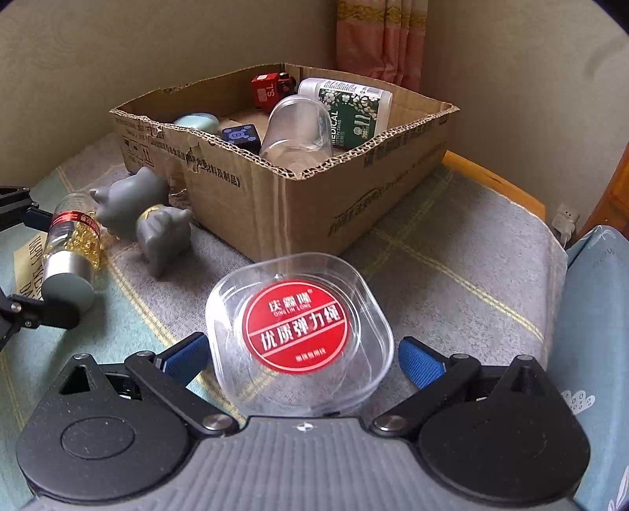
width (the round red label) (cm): 4
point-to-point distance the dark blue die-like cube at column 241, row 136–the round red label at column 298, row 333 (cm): 17
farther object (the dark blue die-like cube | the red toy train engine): red toy train engine
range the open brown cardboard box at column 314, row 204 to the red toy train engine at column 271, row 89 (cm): 25
